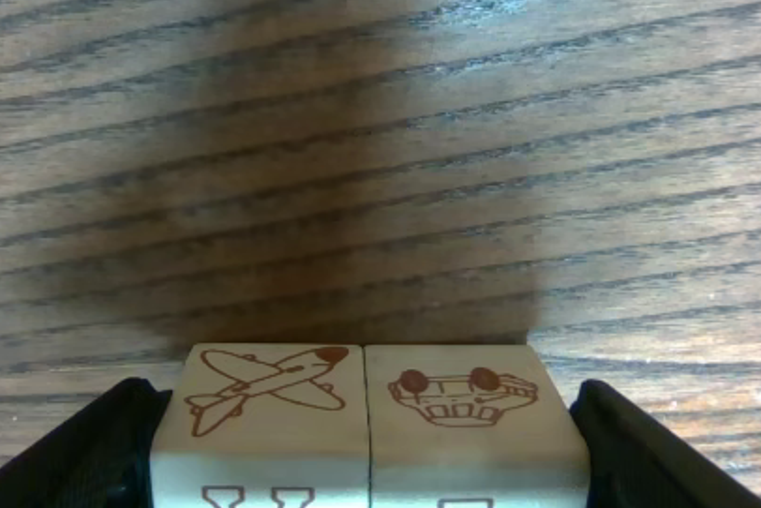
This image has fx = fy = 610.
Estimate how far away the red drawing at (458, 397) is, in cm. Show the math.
Actual size ≈ 2.2 cm
Edges: (394, 397), (537, 397)
Size in pixels = 537 − 394 = 143 px
Distance = focal length × actual size ÷ size in pixels = 610 × 2.2 ÷ 143 = 9.4 cm
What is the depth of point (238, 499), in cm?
7.9
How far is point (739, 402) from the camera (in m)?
0.116
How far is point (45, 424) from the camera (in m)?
0.115
